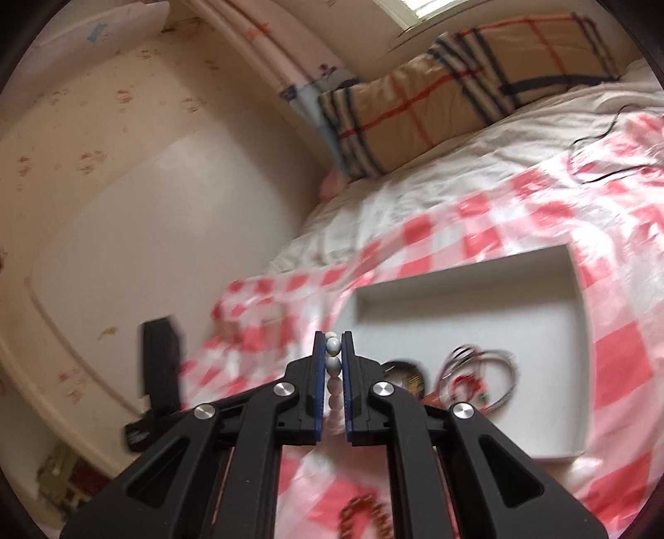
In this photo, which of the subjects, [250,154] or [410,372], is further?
[250,154]

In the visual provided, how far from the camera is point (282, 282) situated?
2.184ft

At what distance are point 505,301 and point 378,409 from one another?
0.21 m

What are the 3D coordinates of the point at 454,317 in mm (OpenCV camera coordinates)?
(128, 42, 248)

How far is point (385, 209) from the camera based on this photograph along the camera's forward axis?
64.4 cm

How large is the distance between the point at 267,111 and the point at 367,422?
136.1 cm

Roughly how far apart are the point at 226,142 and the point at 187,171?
23.0 centimetres

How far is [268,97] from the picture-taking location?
3.387 ft

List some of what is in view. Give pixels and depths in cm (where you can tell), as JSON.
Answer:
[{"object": "tray", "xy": [456, 299], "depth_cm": 26.2}, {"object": "white bead bracelet", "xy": [333, 365]}, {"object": "amber bead bracelet", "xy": [365, 514]}]

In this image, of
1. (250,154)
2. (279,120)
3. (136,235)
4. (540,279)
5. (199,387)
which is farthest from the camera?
(279,120)

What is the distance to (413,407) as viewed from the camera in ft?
0.21

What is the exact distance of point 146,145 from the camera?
659mm

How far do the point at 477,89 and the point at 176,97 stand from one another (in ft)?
3.81

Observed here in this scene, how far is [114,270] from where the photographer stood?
0.56 m

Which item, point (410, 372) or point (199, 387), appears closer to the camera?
point (410, 372)

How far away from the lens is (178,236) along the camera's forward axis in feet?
2.37

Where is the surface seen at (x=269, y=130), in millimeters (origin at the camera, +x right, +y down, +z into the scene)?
(-304, -702, 1042)

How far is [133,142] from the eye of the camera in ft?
2.05
